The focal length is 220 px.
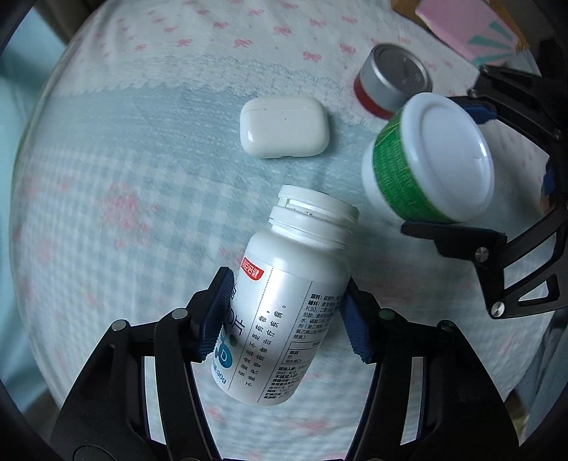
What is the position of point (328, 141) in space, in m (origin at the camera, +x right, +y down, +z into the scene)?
(0.029, -0.050, 0.135)

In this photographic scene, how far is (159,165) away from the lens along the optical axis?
0.140 m

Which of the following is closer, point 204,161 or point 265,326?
point 265,326

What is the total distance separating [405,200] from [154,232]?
15.9 cm

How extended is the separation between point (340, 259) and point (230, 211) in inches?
3.29

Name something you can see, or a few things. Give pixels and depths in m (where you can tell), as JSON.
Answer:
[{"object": "small silver-lidded red tin", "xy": [390, 80], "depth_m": 0.110}, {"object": "pink box", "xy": [468, 32]}, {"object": "white earbud case", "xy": [282, 128], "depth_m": 0.128}, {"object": "white pill bottle", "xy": [287, 304], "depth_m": 0.077}]

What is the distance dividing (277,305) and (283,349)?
0.020 m

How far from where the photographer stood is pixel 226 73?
142 mm

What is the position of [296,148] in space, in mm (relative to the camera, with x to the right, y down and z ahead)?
(8, -43, 132)

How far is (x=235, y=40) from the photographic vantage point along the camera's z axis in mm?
142

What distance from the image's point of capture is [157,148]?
140 mm

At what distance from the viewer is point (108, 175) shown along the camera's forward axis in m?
0.138

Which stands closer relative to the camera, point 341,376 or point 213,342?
point 213,342

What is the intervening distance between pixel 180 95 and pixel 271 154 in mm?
95

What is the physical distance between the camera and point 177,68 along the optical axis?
0.462 ft

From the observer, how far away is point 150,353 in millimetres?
61

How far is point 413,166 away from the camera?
0.077 m
